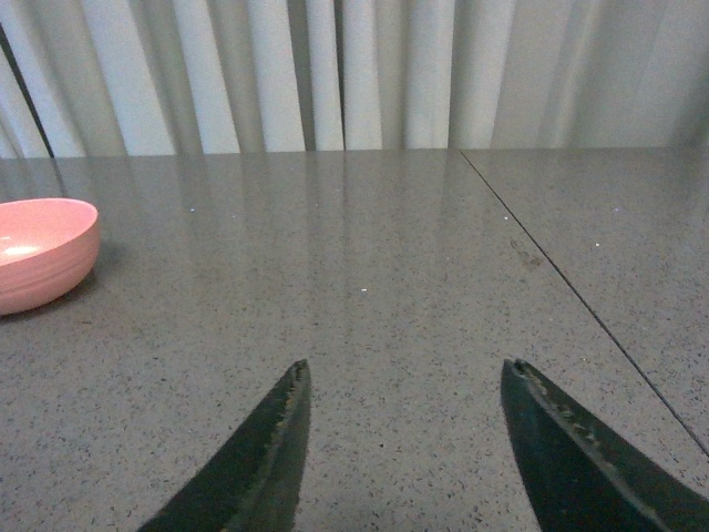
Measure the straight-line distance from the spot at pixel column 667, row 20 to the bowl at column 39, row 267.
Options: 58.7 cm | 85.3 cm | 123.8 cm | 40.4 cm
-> 85.3 cm
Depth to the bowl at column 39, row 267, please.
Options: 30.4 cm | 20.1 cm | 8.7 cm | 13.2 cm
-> 30.4 cm
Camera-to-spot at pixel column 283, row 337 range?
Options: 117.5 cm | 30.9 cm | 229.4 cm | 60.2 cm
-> 30.9 cm
